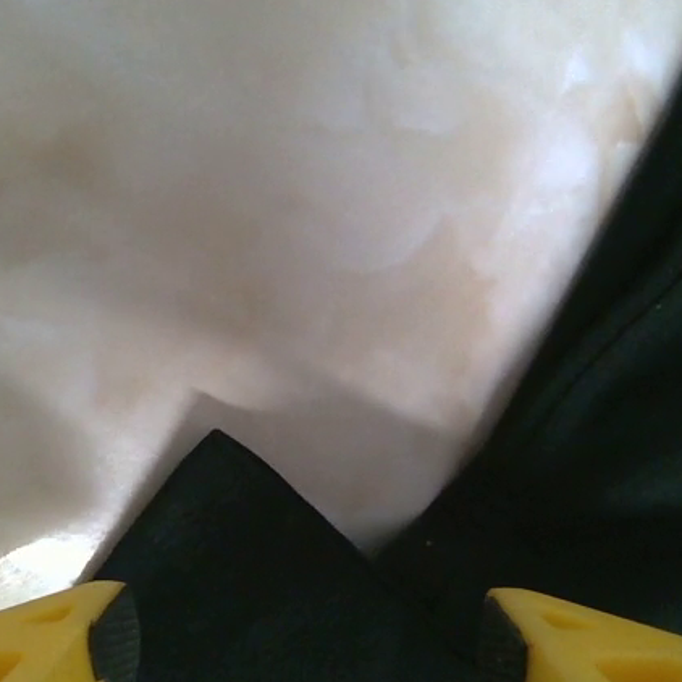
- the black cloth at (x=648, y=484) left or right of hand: right
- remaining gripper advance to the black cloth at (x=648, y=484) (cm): 4.1
